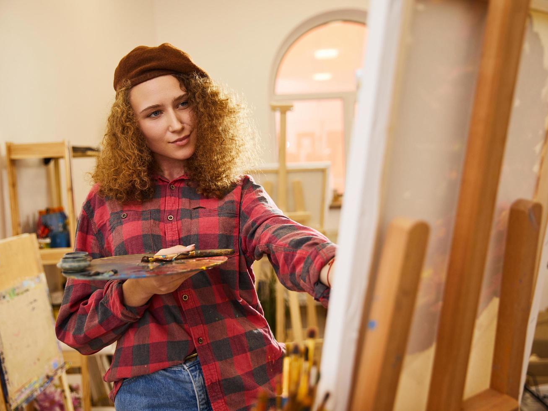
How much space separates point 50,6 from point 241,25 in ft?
5.94

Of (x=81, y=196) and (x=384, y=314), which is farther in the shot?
(x=81, y=196)

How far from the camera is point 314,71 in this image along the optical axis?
13.6ft

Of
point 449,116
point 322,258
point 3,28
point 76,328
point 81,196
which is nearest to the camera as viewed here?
point 449,116

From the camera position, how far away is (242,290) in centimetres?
105

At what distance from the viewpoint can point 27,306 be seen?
166 cm

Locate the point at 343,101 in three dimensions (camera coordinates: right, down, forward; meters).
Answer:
(0.65, -0.97, 4.14)

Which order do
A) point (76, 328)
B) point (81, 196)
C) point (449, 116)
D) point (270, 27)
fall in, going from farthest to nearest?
point (270, 27) → point (81, 196) → point (76, 328) → point (449, 116)

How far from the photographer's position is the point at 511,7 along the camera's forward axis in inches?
19.9

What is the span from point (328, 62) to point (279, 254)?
3606 millimetres

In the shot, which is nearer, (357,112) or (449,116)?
(357,112)

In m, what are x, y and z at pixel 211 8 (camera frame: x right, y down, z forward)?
(-0.52, -1.64, 3.69)

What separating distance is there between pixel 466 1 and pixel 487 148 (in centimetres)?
18

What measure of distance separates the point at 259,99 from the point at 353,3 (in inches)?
46.4

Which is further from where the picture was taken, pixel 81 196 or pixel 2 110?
pixel 81 196

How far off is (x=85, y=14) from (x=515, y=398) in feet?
8.84

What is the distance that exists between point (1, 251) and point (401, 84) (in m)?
1.58

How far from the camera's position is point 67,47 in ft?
7.86

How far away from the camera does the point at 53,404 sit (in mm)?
2146

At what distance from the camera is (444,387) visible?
1.89ft

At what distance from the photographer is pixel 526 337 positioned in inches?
29.1

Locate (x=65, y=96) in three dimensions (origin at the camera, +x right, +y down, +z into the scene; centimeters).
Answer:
(-114, -59, 242)

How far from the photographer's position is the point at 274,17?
3838mm
